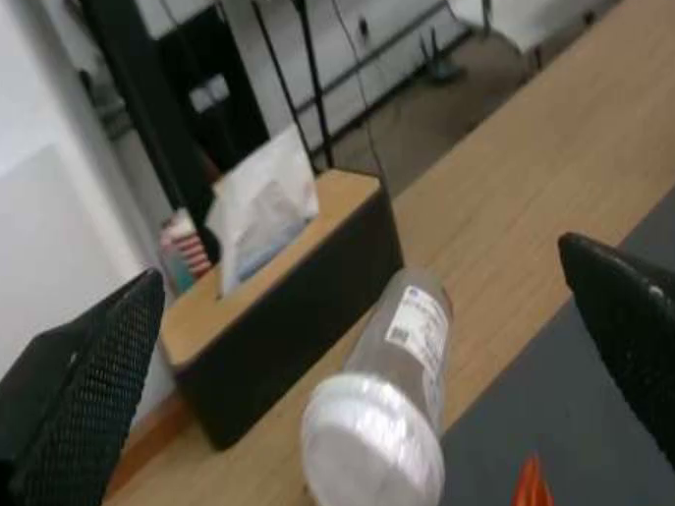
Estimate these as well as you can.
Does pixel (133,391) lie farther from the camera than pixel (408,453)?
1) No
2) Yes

1) No

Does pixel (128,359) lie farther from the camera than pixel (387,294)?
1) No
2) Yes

1) No

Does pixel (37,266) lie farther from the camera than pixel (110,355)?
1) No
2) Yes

2) Yes

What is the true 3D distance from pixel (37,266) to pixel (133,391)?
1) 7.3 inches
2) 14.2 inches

2) 14.2 inches

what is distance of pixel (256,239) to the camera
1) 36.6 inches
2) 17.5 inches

2) 17.5 inches

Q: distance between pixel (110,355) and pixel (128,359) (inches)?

0.3 inches

